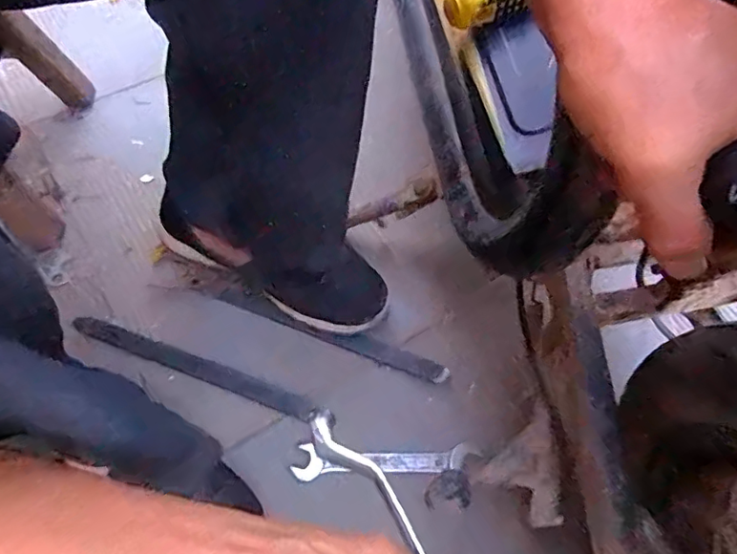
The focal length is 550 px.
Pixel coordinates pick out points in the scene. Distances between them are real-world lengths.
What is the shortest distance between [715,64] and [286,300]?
1.449 feet

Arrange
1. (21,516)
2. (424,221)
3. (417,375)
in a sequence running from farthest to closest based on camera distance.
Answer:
(424,221) > (417,375) > (21,516)

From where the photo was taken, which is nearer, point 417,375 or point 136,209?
point 417,375

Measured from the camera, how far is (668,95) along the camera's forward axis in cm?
18.8

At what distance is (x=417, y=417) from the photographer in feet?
1.775

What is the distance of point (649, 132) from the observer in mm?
190

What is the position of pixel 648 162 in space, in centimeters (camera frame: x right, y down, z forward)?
(9.7, -3.9, 19.1)

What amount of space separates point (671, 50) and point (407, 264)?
45.2 cm

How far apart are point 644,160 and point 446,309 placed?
423 mm

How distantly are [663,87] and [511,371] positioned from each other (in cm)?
41.2

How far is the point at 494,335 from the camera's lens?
0.583 meters

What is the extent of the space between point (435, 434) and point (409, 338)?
111mm

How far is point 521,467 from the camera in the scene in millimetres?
493

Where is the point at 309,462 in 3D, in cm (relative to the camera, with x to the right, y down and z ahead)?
(-5.4, 17.2, 51.4)

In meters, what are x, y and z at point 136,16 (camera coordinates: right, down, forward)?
(-0.339, -0.381, 0.812)

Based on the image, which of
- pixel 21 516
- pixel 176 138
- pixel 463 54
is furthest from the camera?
pixel 176 138

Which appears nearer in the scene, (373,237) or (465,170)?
(465,170)

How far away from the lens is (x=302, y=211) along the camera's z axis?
482mm

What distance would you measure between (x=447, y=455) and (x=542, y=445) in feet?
0.296

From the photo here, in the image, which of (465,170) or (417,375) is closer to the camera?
(465,170)

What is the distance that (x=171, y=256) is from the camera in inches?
23.65

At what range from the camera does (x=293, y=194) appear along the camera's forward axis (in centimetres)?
46.7

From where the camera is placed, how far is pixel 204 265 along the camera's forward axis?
1.940 ft
